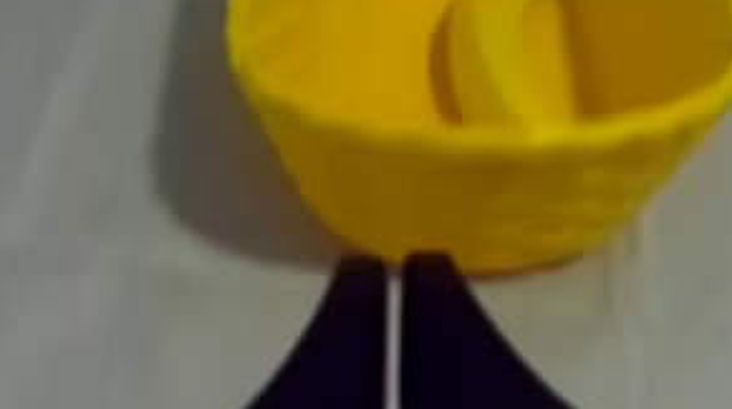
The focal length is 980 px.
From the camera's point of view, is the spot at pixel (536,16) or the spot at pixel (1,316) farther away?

spot at pixel (536,16)

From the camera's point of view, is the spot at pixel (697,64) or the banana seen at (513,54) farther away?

banana seen at (513,54)

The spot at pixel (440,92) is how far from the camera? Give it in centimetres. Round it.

48

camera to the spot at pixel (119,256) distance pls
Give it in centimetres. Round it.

43

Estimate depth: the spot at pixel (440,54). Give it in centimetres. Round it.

49

